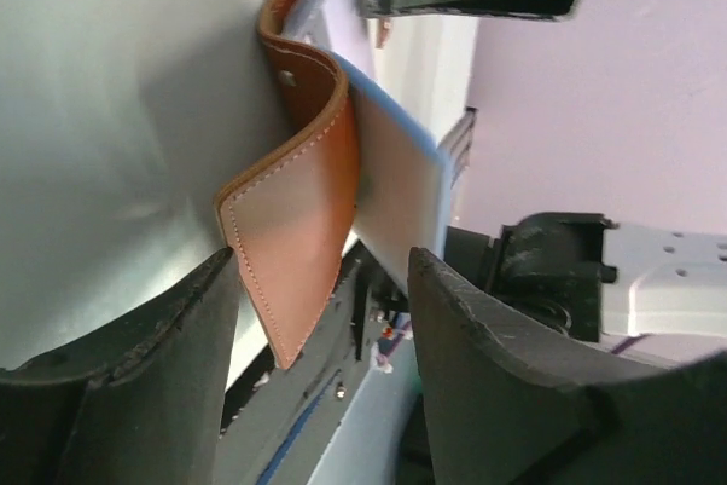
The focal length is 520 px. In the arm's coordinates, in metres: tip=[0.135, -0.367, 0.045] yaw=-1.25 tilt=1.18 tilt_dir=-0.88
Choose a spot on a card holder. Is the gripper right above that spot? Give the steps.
Card holder: at (288, 203)
Going straight down, the gripper lands at: (286, 248)
Offset right in the image ~ 0.000 m
Offset up in the image ~ 0.016 m
Image right, in the arm's axes = (cos(yaw), sin(yaw)) = (cos(-1.25), sin(-1.25)) = (0.315, -0.949)
Image up, in the arm's axes = (-sin(yaw), cos(yaw)) = (0.949, 0.315)
Move = offset right * image right + offset up * image up = 0.000 * (0.315, -0.949) + 0.016 * (0.949, 0.315) = (0.015, 0.005) m
Goal = tip + move = (0.135, -0.367) + (0.015, 0.005) = (0.150, -0.362) m
Distance to move = sqrt(0.015**2 + 0.005**2) = 0.016 m
Lined up (within 0.02 m)? 0.016 < 0.02, so yes
